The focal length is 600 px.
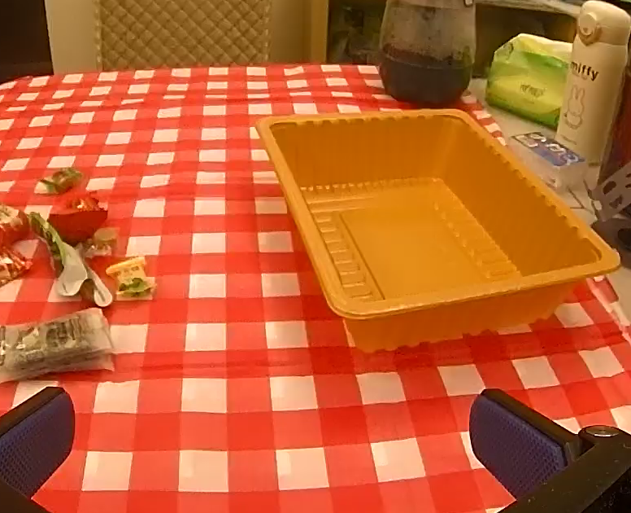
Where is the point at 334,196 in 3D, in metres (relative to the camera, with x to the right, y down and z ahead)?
(0.018, -0.056, 0.567)

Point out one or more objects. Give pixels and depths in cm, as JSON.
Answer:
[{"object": "dark jar", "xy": [427, 43], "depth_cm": 71.7}, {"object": "packets", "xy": [55, 247], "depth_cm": 44.0}]

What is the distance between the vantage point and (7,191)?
0.55 m

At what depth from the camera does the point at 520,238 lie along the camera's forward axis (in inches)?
19.05

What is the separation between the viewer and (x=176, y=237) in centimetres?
50.4

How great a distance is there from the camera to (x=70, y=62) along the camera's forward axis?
158.0 cm

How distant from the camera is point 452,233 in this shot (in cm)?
53.0

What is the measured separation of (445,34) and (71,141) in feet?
1.53

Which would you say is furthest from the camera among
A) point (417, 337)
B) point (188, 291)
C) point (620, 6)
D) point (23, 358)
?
point (620, 6)

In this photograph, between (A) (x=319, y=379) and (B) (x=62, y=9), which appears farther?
(B) (x=62, y=9)

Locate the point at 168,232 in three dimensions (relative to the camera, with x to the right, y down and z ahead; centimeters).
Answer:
(-12.5, -2.0, 50.9)

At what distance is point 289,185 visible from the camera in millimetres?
451

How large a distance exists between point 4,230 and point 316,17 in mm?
1000

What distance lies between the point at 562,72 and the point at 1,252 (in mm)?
680

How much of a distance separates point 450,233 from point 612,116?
0.28 metres

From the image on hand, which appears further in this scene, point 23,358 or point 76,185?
point 76,185

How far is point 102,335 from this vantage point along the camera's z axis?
0.38 metres

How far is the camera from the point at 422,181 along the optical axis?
597mm
